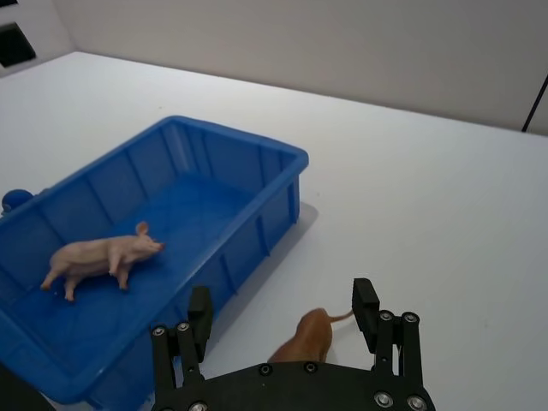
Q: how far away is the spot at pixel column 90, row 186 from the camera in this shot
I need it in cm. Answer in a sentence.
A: The spot at pixel column 90, row 186 sits 31.1 cm from the camera.
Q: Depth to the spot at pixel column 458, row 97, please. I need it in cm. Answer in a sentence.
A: Looking through the camera, the spot at pixel column 458, row 97 is about 43.0 cm away.
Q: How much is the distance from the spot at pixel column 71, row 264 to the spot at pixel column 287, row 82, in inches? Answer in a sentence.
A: The segment joining the spot at pixel column 71, row 264 and the spot at pixel column 287, row 82 has a length of 16.6 in.
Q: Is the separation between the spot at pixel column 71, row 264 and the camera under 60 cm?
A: Yep.
